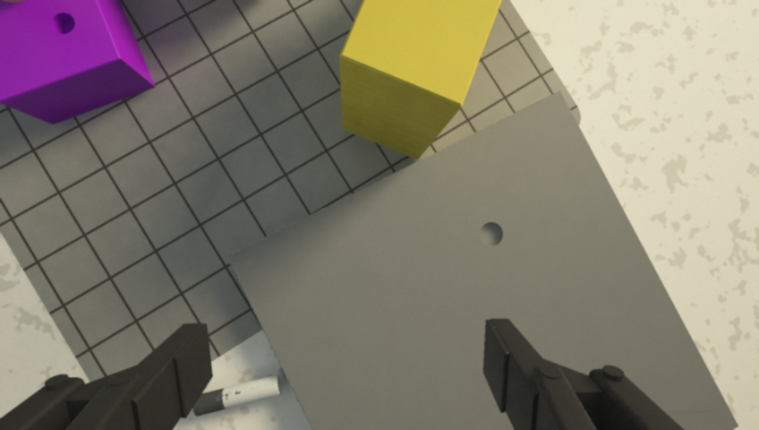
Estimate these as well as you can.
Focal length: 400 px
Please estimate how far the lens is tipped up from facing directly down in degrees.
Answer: roughly 6°
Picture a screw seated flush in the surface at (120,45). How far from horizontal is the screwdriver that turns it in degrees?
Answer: roughly 0°
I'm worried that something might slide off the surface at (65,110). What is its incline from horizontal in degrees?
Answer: roughly 90°
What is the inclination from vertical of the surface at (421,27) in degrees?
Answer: roughly 90°
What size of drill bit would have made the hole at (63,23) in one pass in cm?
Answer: roughly 1 cm
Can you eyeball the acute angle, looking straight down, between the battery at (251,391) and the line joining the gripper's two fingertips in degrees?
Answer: roughly 12°
